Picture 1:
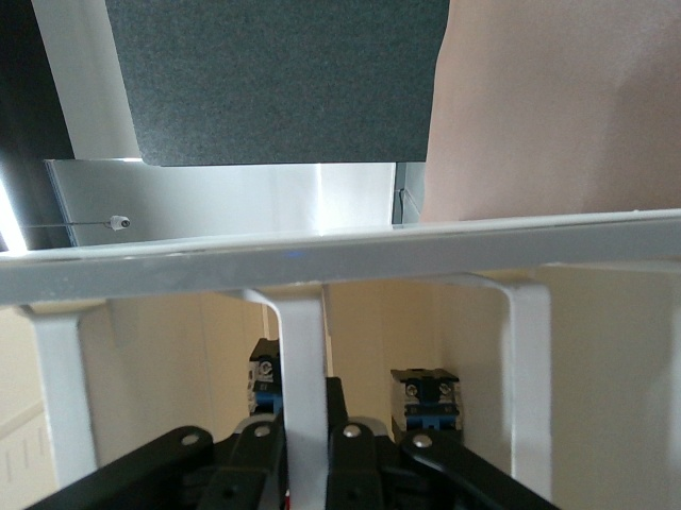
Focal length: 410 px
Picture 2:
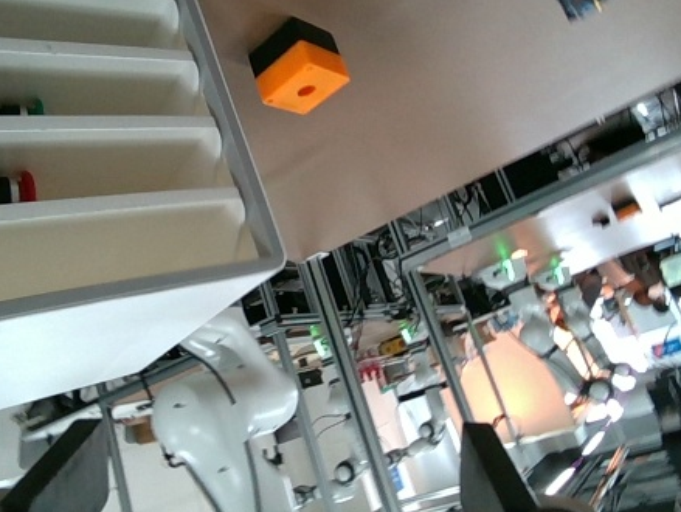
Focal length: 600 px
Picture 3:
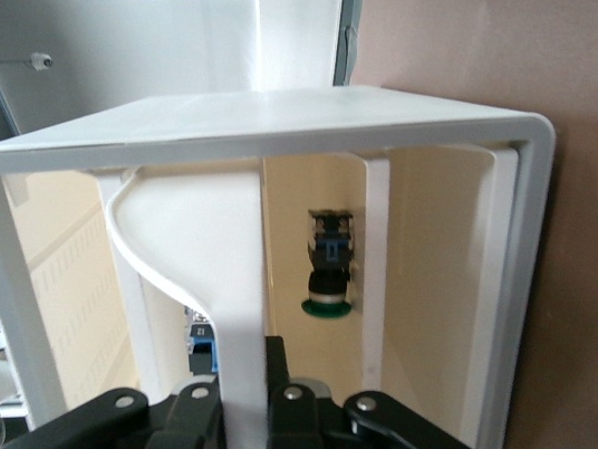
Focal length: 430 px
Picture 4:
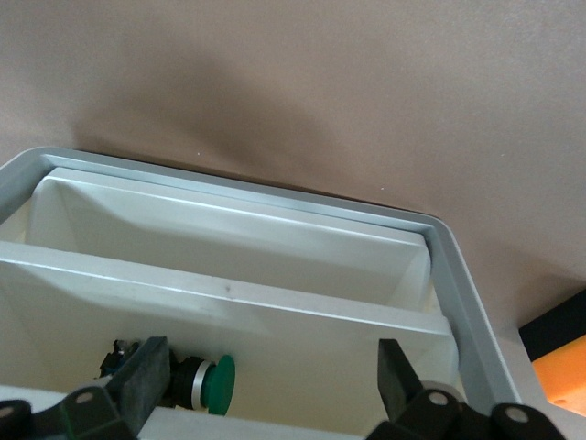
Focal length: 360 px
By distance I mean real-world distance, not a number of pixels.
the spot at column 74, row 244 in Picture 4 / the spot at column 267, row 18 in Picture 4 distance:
8.0 inches
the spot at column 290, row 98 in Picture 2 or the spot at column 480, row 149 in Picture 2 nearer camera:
The spot at column 290, row 98 in Picture 2
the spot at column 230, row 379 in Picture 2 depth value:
34.2 inches
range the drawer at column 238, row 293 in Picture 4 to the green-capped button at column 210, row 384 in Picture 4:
2.7 inches
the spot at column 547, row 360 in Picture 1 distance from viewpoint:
4.7 inches
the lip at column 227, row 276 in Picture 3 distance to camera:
5.2 inches
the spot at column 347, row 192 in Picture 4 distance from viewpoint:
9.6 inches
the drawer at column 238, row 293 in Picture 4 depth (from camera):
7.1 inches
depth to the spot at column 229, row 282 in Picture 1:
4.1 inches
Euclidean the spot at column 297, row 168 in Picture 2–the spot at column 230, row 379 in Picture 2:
14.7 inches
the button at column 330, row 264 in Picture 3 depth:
12.5 inches
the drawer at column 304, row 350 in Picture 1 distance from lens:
4.5 inches
